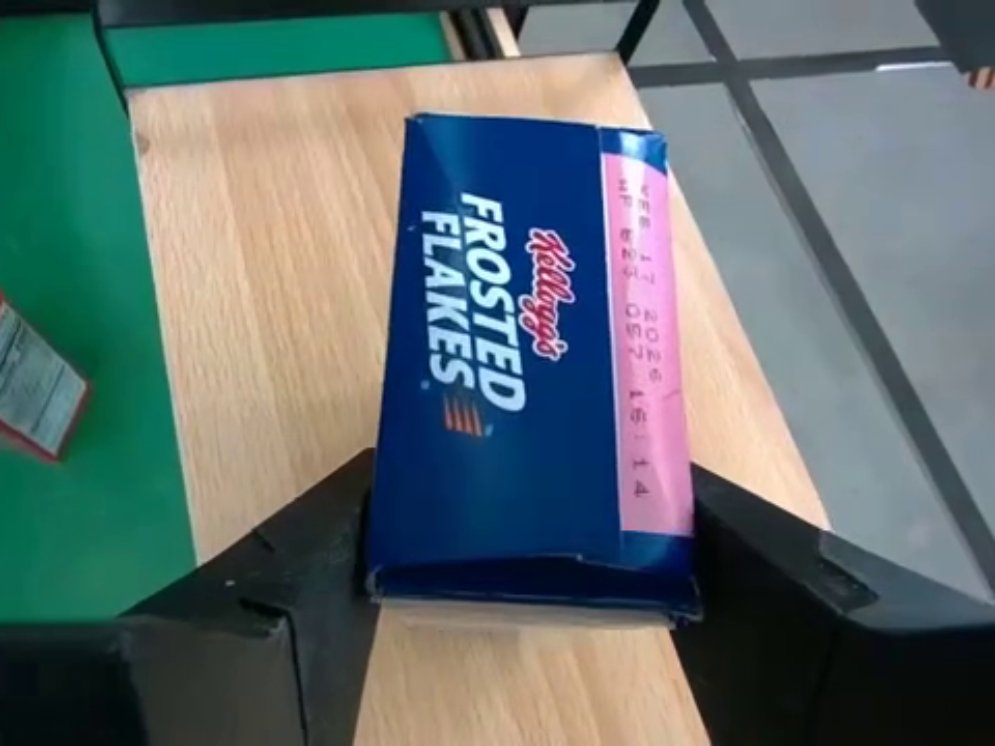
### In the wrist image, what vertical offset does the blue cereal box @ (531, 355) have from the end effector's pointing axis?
2.7 centimetres up

